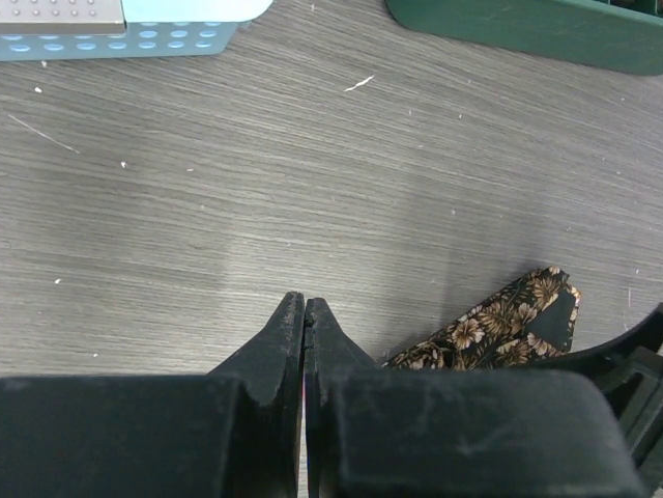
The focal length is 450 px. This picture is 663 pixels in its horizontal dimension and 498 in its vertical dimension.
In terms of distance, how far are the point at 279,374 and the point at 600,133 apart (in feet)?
1.33

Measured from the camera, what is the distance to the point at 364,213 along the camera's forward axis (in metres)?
0.30

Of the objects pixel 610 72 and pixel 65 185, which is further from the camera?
pixel 610 72

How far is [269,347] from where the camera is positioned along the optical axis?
0.319 feet

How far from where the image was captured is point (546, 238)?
0.37m

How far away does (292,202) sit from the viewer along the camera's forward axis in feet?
0.93

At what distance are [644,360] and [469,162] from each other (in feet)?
0.57

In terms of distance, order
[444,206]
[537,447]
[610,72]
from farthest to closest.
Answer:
1. [610,72]
2. [444,206]
3. [537,447]

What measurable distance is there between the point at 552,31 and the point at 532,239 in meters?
0.15

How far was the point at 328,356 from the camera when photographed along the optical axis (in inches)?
3.61

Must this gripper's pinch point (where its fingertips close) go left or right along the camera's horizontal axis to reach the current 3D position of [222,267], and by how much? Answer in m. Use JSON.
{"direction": "left", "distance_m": 0.056}

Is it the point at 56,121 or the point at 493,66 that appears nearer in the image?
the point at 56,121

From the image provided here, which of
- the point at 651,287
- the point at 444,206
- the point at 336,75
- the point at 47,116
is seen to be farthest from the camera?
the point at 651,287

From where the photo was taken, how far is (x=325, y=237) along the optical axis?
0.962 ft

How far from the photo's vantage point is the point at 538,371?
1.40 inches

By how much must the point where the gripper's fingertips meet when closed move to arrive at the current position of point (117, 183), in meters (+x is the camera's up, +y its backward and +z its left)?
(0.055, -0.094, 0.109)

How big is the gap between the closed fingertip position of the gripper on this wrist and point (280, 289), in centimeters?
13.5

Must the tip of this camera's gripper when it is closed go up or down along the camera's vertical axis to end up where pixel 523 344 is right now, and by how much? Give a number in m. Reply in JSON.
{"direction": "down", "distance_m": 0.054}

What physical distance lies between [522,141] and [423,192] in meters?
0.10

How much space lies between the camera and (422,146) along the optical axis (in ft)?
1.05

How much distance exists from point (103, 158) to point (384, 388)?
25.1 centimetres

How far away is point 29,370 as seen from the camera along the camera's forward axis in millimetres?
228

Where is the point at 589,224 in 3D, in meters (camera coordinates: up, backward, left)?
(0.020, -0.386, -0.218)

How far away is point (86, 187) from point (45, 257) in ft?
0.14

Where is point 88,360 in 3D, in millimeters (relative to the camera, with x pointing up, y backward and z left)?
(-62, -239, 135)

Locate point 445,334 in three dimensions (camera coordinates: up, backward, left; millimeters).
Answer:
(-62, -327, -82)

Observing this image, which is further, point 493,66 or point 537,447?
point 493,66
